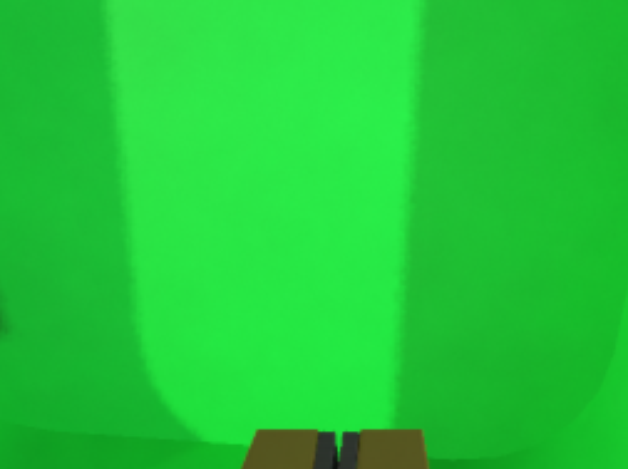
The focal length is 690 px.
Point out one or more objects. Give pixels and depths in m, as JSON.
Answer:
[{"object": "bin", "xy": [299, 130], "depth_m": 0.189}]

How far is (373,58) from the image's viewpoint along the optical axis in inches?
6.97

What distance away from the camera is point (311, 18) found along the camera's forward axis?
0.17m

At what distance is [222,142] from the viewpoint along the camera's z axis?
0.637ft

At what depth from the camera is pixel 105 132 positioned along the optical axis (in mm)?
199

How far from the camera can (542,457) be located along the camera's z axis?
21.4 centimetres

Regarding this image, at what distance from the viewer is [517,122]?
0.18 m

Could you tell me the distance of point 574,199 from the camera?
0.18 m

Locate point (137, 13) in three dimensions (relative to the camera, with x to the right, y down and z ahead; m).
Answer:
(-0.044, -0.057, 0.183)

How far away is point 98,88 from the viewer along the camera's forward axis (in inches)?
7.61
